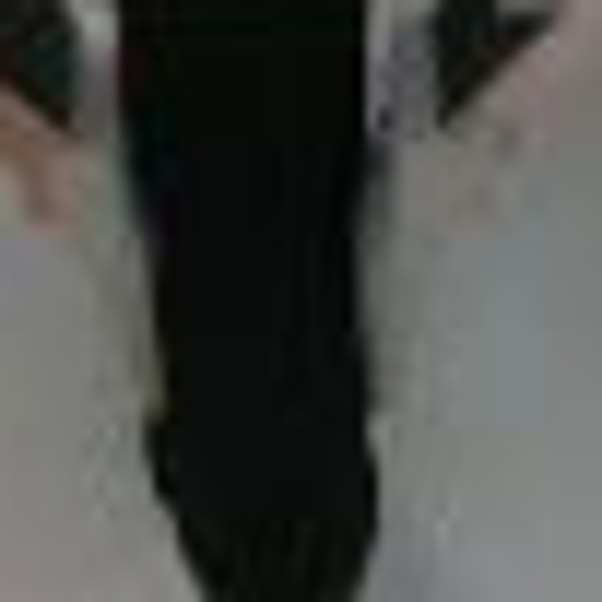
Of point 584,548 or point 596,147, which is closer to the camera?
point 596,147

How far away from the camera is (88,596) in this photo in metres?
0.30

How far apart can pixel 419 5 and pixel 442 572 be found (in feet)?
0.44

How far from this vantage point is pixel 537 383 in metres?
0.27

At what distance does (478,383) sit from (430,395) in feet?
0.03

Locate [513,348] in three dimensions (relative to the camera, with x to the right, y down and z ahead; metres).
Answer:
(0.045, 0.010, 0.262)

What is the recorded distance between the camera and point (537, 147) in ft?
0.79

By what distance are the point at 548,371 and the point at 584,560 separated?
0.05 m

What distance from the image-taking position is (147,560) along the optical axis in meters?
0.29

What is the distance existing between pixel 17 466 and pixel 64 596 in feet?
0.13

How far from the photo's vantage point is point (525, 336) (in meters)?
0.26

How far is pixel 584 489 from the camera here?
0.28 metres

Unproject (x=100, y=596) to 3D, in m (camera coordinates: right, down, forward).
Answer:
(-0.049, 0.072, 0.299)

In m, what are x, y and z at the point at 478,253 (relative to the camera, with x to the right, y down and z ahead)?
(0.036, -0.010, 0.253)

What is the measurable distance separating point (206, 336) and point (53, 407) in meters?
0.10

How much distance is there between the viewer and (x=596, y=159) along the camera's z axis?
0.797 ft

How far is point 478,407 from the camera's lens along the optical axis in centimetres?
26.9

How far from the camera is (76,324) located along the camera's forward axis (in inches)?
10.33

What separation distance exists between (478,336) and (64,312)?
0.285 feet
